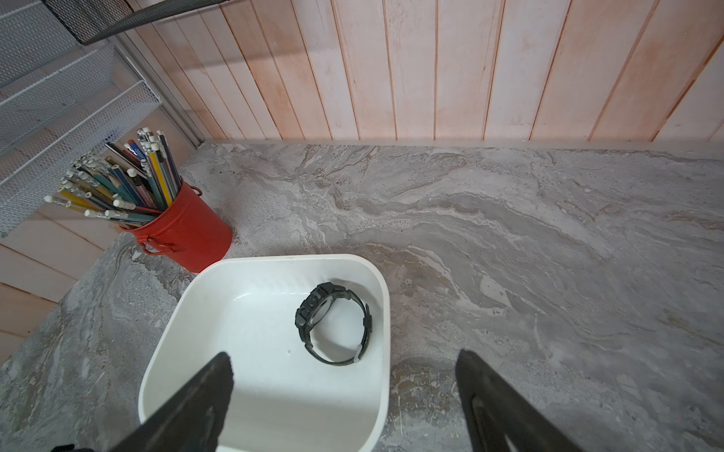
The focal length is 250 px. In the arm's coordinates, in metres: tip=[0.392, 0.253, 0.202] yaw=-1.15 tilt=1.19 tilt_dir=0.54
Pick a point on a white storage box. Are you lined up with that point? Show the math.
White storage box: pixel (255, 333)
Going straight down, the gripper lands at: (406, 419)
Error right in the picture ~ -0.177 m
Error up in the picture ~ 0.084 m
Picture right, in the arm's axes = (cos(yaw), sin(yaw)) = (cos(-1.15), sin(-1.15)) = (0.408, -0.913)
Picture up, in the arm's axes = (-sin(yaw), cos(yaw)) = (0.913, 0.408)
Move = error right * picture right + error up * picture up = -0.177 * (0.408, -0.913) + 0.084 * (0.913, 0.408) = (0.004, 0.196) m
Goal = tip + move = (0.392, 0.253) + (0.004, 0.196) = (0.396, 0.449) m
Distance to move = sqrt(0.004**2 + 0.196**2) = 0.196 m
Lined up (within 0.02 m)? 0.196 >= 0.02, so no
